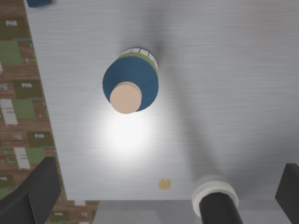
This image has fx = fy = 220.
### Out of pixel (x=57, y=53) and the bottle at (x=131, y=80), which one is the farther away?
pixel (x=57, y=53)

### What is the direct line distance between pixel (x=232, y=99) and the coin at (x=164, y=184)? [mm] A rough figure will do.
214

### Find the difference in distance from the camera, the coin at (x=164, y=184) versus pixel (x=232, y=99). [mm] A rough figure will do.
70

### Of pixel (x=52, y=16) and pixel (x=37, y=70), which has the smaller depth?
pixel (x=52, y=16)

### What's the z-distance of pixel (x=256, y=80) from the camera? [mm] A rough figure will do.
360

